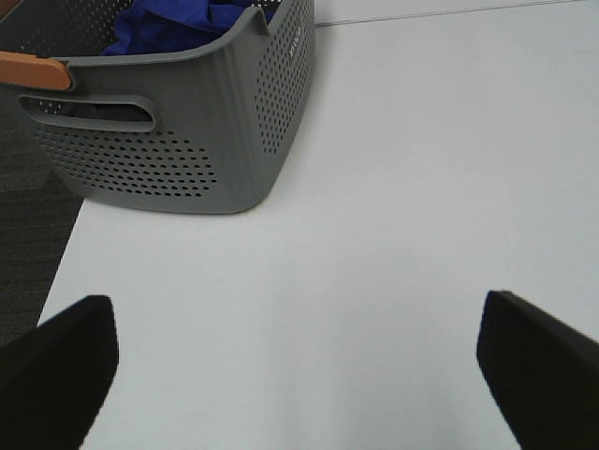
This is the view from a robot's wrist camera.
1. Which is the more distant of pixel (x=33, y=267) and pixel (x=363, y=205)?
pixel (x=33, y=267)
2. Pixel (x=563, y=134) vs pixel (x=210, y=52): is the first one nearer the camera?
no
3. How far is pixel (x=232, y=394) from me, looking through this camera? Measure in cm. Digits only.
36.5
